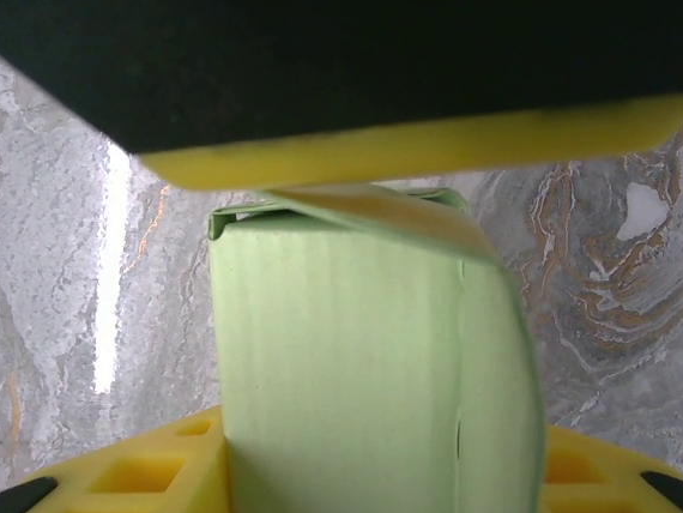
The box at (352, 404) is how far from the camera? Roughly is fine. 0.07 metres.
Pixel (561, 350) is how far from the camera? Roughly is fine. 0.18 metres.
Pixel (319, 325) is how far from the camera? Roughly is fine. 0.07 metres.
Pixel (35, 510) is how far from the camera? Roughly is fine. 0.06 metres.
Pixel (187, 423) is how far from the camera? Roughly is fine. 0.08 metres.
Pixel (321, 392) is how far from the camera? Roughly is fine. 0.07 metres.
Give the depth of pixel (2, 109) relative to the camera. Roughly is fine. 0.16 metres.
